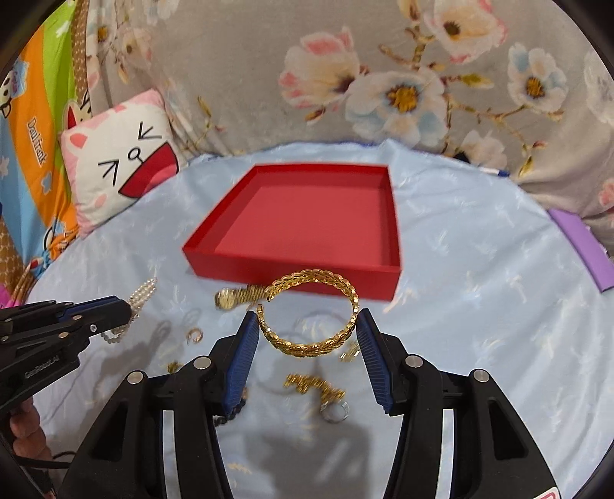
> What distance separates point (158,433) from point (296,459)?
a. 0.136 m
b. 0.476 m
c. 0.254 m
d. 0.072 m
a.
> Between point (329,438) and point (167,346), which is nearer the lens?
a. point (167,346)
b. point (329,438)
b.
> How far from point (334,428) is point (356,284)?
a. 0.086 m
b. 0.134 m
b.
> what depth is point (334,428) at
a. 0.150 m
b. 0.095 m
a.
